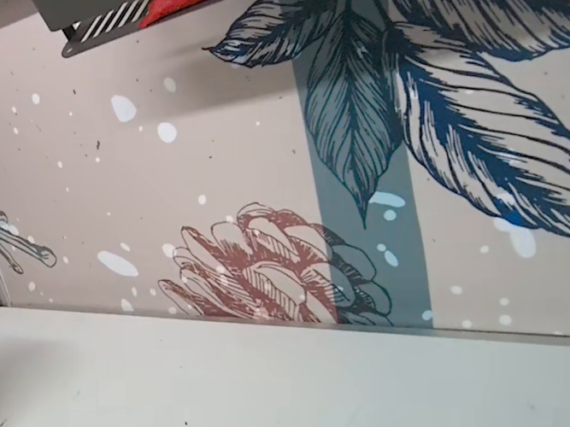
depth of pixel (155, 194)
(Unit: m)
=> Somewhere near 0.696 meters.
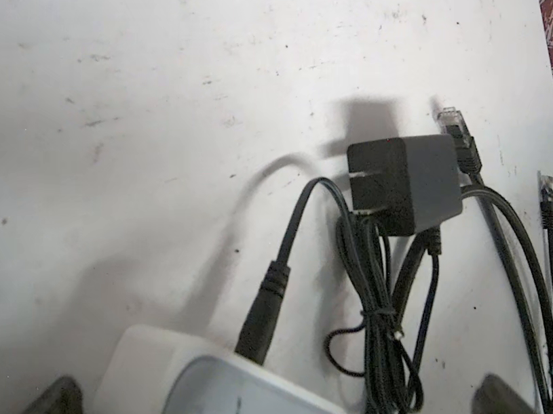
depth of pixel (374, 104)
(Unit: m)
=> Somewhere near 0.203 meters.
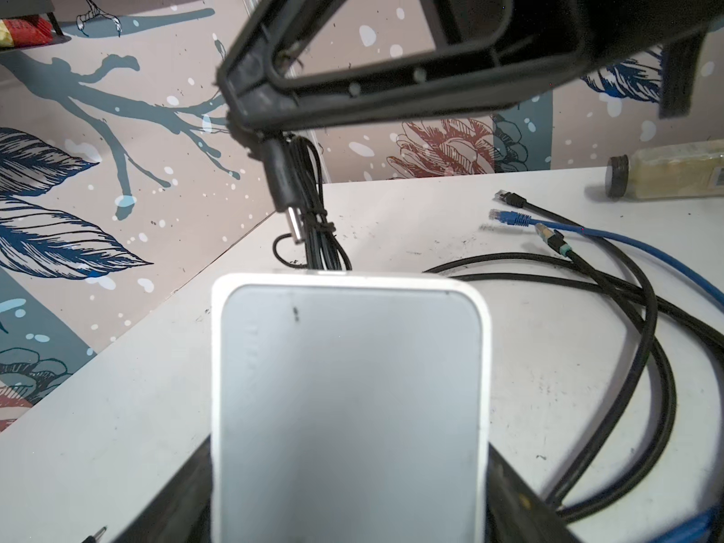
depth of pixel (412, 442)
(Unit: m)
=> Somewhere near 0.077 meters.
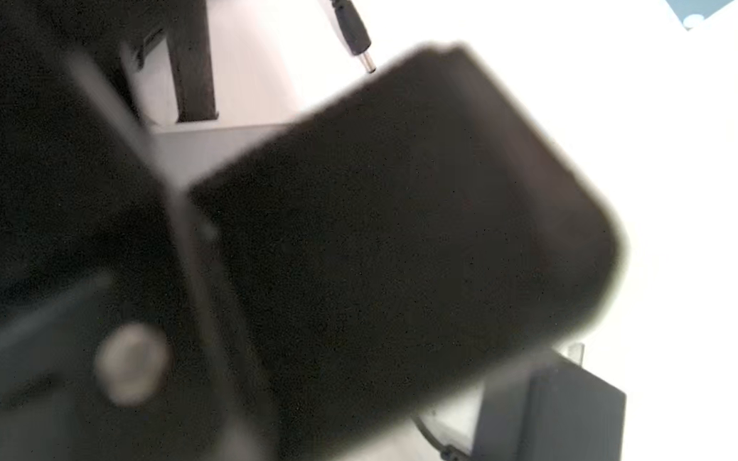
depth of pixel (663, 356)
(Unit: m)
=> Somewhere near 0.249 meters.
